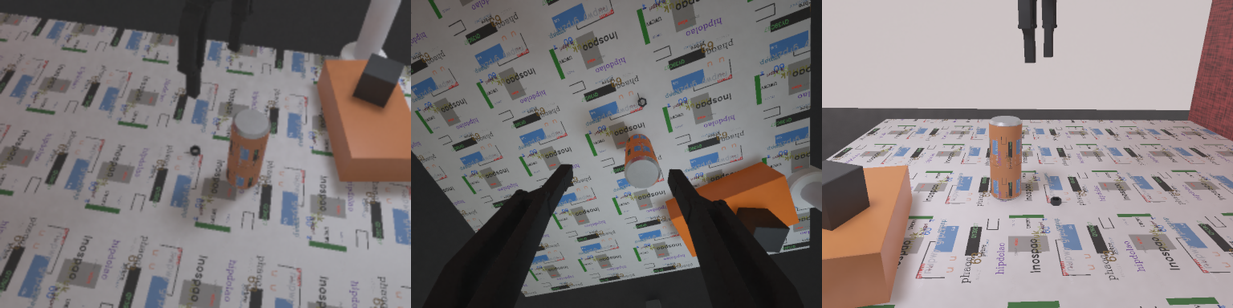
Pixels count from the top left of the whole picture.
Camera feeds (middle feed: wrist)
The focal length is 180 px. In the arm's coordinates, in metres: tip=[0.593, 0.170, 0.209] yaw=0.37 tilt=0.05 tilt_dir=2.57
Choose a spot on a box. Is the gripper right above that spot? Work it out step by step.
Box: pixel (743, 194)
Spot straight below the gripper: (625, 123)
Gap right in the image ≈ 0.229 m
Gap up in the image ≈ -0.112 m
Image right, in the arm's axes = (cos(yaw), sin(yaw)) = (cos(0.37), sin(0.37)) = (0.932, 0.362)
Image up, in the arm's axes = (-sin(yaw), cos(yaw)) = (-0.362, 0.932)
Move = gap right · image right + gap up · image up = 0.229 · (0.932, 0.362) + (-0.112) · (-0.362, 0.932) = (0.254, -0.021) m
Target = tip + move = (0.593, 0.170) + (0.254, -0.021) = (0.847, 0.149) m
Length of the move = √(0.254² + (-0.021)²) = 0.255 m
Lined up (within 0.02 m)? 0.255 ≥ 0.02, so no
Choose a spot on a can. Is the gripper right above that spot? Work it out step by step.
Can: pixel (641, 162)
Spot straight below the gripper: (625, 123)
Gap right in the image ≈ 0.026 m
Gap up in the image ≈ -0.028 m
Image right, in the arm's axes = (cos(yaw), sin(yaw)) = (cos(0.37), sin(0.37)) = (0.932, 0.362)
Image up, in the arm's axes = (-sin(yaw), cos(yaw)) = (-0.362, 0.932)
Move = gap right · image right + gap up · image up = 0.026 · (0.932, 0.362) + (-0.028) · (-0.362, 0.932) = (0.034, -0.017) m
Target = tip + move = (0.593, 0.170) + (0.034, -0.017) = (0.627, 0.153) m
Length of the move = √(0.034² + (-0.017)²) = 0.038 m
Lined up (within 0.02 m)? 0.038 ≥ 0.02, so no
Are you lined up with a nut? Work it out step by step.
Nut: pixel (643, 105)
Spot straight below the gripper: (625, 123)
Gap right in the image ≈ 0.033 m
Gap up in the image ≈ 0.038 m
Image right, in the arm's axes = (cos(yaw), sin(yaw)) = (cos(0.37), sin(0.37)) = (0.932, 0.362)
Image up, in the arm's axes = (-sin(yaw), cos(yaw)) = (-0.362, 0.932)
Move = gap right · image right + gap up · image up = 0.033 · (0.932, 0.362) + 0.038 · (-0.362, 0.932) = (0.017, 0.047) m
Target = tip + move = (0.593, 0.170) + (0.017, 0.047) = (0.610, 0.217) m
Length of the move = √(0.017² + 0.047²) = 0.050 m
Lined up (within 0.02 m)? 0.050 ≥ 0.02, so no
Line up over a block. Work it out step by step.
Block: pixel (764, 227)
Spot straight below the gripper: (625, 123)
Gap right in the image ≈ 0.240 m
Gap up in the image ≈ -0.140 m
Image right, in the arm's axes = (cos(yaw), sin(yaw)) = (cos(0.37), sin(0.37)) = (0.932, 0.362)
Image up, in the arm's axes = (-sin(yaw), cos(yaw)) = (-0.362, 0.932)
Move = gap right · image right + gap up · image up = 0.240 · (0.932, 0.362) + (-0.140) · (-0.362, 0.932) = (0.274, -0.044) m
Target = tip + move = (0.593, 0.170) + (0.274, -0.044) = (0.867, 0.126) m
Length of the move = √(0.274² + (-0.044)²) = 0.278 m
Already lined up (within 0.02 m)? 0.278 ≥ 0.02, so no
